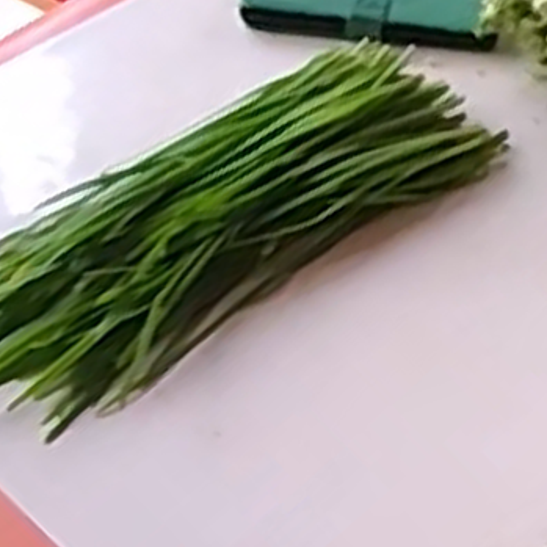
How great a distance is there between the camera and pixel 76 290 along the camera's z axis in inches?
22.88

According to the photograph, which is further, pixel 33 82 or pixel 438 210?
pixel 33 82

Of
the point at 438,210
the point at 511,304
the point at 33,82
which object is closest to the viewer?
the point at 511,304

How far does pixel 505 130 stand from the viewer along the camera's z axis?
67.1 centimetres

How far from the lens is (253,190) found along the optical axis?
23.95 inches

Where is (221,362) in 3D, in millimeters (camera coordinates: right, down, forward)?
(-25, 43, 567)

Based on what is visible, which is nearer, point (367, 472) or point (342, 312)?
point (367, 472)

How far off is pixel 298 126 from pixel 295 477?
0.202m

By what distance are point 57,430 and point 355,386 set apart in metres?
0.139

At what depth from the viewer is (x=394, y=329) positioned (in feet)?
1.867

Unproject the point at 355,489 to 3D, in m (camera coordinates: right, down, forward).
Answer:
(0.036, 0.096, 0.518)

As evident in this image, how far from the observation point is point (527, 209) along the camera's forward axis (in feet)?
2.074

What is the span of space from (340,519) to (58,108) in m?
0.360

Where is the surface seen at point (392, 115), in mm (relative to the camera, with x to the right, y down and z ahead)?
(65, -86, 650)

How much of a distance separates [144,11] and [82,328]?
28.9cm

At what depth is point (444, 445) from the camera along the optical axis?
528 mm

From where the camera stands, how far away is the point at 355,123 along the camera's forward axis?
639 mm

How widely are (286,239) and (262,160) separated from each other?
47 mm

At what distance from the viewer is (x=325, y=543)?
0.501m

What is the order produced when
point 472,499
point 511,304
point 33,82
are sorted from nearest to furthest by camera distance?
1. point 472,499
2. point 511,304
3. point 33,82

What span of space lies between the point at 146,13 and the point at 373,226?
245 mm

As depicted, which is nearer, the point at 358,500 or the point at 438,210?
the point at 358,500

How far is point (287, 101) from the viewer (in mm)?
654
